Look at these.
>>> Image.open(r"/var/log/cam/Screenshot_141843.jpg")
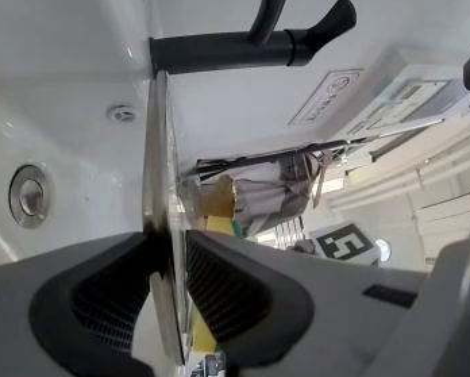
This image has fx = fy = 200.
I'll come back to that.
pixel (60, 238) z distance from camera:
16.6 cm
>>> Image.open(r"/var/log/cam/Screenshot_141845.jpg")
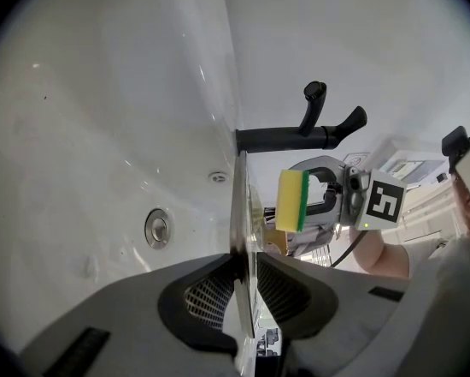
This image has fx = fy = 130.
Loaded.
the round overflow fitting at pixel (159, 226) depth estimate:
17.2 cm
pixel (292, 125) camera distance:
27.2 cm
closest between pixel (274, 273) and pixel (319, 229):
pixel (274, 273)
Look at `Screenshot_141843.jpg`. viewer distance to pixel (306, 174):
101.9 cm
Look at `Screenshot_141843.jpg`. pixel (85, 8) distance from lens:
5.4 cm
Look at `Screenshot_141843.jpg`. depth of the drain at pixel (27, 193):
11.9 cm
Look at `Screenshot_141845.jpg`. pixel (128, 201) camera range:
12.5 cm
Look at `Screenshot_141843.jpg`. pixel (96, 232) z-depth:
24.6 cm
